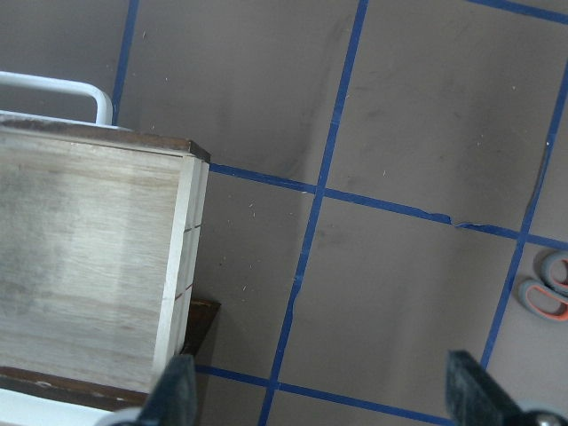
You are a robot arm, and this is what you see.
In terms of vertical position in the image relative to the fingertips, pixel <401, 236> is further up.
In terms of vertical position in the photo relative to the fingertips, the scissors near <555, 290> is further up.
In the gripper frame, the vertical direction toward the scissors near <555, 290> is down.
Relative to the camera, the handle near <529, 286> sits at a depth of 0.470 m.
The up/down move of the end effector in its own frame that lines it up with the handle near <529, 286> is 0.057 m down.
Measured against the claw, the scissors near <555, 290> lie right.
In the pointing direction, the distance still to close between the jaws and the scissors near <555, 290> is 0.311 m.
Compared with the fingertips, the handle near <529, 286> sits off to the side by 0.264 m right.
